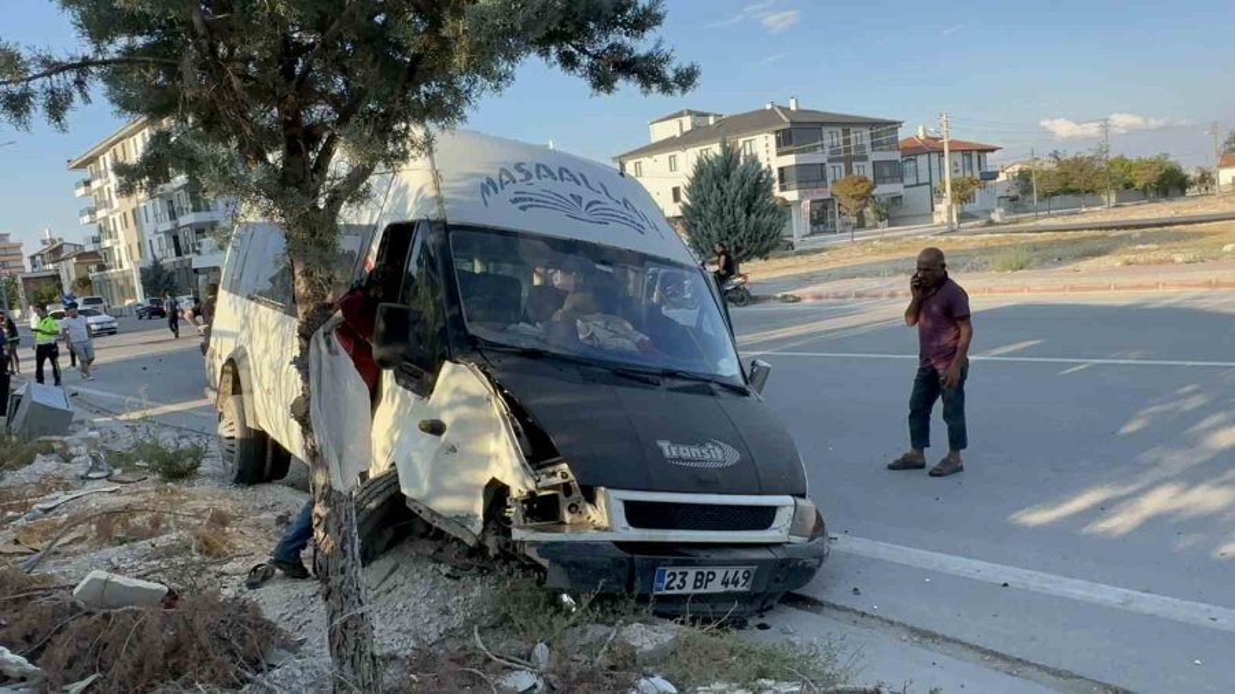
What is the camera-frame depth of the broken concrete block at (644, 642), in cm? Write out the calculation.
Edge pixels: (618, 634), (677, 643)
True size across the view ≈ 26.2 cm
Apparent size = √((677 - 618)² + (643 - 634)²) = 60 px
Focal length ≈ 940 px
Distance from the camera = focal length × true size / apparent size = 940 × 26.2 / 60 = 410.5 cm
